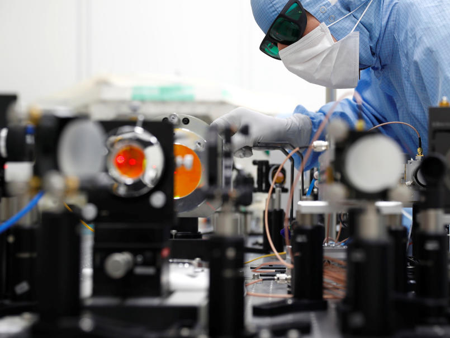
Q: Along the viewing direction, how far away is the white face mask? Answer in a sentence.
A: From the lens, the white face mask is about 107.9 cm away.
Q: What distance separates the dark green goggle lens at pixel [285, 31] from the camera? Answer in a sentence.
A: The dark green goggle lens at pixel [285, 31] is at a depth of 106.5 cm.
Q: Of the two, the white glove and the circular optic at pixel [133, 160], which one is farther back? Answer in a sentence.
A: Given the white glove and the circular optic at pixel [133, 160], the farther one from the lens is the white glove.
Q: Which sits in front relative to the camera, the spot at pixel [368, 86] or the spot at pixel [436, 135]? Answer in a sentence.
A: Comparing the spot at pixel [368, 86] with the spot at pixel [436, 135], the nearer to the camera is the spot at pixel [436, 135].
Q: Who's closer to the camera, the spot at pixel [87, 167] or the spot at pixel [362, 13]? Answer in a sentence.
A: Depth-wise, of the spot at pixel [87, 167] and the spot at pixel [362, 13], the nearer is the spot at pixel [87, 167].
Q: Say how far the dark green goggle lens at pixel [285, 31] is from the white glove at pixel [263, 130]. Answer in a sentence.
A: Measured in 3D, the distance from the dark green goggle lens at pixel [285, 31] to the white glove at pixel [263, 130] is 20.1 cm.
